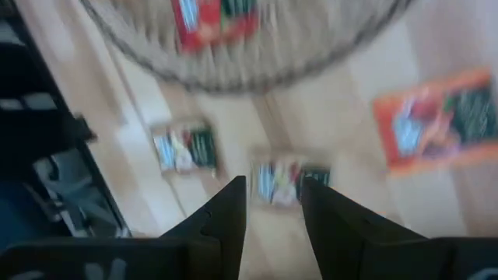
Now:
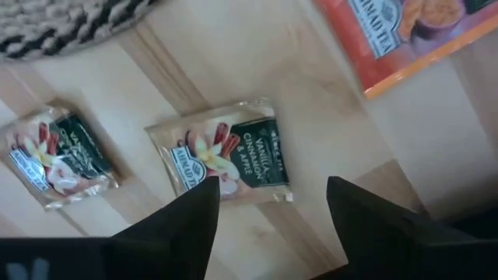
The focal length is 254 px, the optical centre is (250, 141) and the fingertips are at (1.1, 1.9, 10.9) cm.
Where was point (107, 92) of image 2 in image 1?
[232, 121]
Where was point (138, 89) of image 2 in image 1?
[251, 126]
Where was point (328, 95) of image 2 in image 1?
[366, 166]
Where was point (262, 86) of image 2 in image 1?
[329, 148]
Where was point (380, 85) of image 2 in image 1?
[400, 171]
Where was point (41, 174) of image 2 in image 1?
[172, 157]
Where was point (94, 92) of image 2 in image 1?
[224, 119]
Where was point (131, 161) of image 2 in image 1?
[229, 164]
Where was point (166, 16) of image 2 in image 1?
[285, 94]
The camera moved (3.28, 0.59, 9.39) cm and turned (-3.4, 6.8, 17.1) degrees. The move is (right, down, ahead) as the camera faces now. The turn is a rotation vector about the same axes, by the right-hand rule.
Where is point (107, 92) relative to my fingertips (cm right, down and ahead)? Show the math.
In image 1: (232, 121)
Lens distortion: small
With the camera's turn undone = (232, 121) rotated by (3.4, -6.8, -17.1) degrees = (194, 116)
Shift in x = 194 - 107 = 87 px
Pixels from centre = 194 - 250 = -56 px
Depth = (focal length * move right - pixels from centre * move ahead) / shift = (254 * 3.28 - (-56) * 9.39) / 87 = (833.12 - (-525.84)) / 87 = 1358.96 / 87 = 15.6 cm
Right of the camera = (x - centre x) * depth / focal length = (107 - 250) * 15.6 / 254 = -8.8 cm
Down from the camera = (y - centre y) * depth / focal length = (92 - 141) * 15.6 / 254 = -3.0 cm
From the fingertips = (right, down, depth) - fingertips = (-8.8, -3.0, 15.6) - (1.1, 1.9, 10.9) = (-9.9, -4.9, 4.7) cm
Between the fingers? no
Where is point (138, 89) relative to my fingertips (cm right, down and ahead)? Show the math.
In image 1: (251, 126)
Lens distortion: small
With the camera's turn undone = (251, 126) rotated by (3.4, -6.8, -17.1) degrees = (214, 116)
Shift in x = 214 - 138 = 76 px
Pixels from centre = 214 - 250 = -36 px
Depth = (focal length * move right - pixels from centre * move ahead) / shift = (254 * 3.28 - (-36) * 9.39) / 76 = (833.12 - (-338.04)) / 76 = 1171.16 / 76 = 15.4 cm
Right of the camera = (x - centre x) * depth / focal length = (138 - 250) * 15.4 / 254 = -6.8 cm
Down from the camera = (y - centre y) * depth / focal length = (89 - 141) * 15.4 / 254 = -3.2 cm
From the fingertips = (right, down, depth) - fingertips = (-6.8, -3.2, 15.4) - (1.1, 1.9, 10.9) = (-7.9, -5.1, 4.5) cm
Between the fingers? no
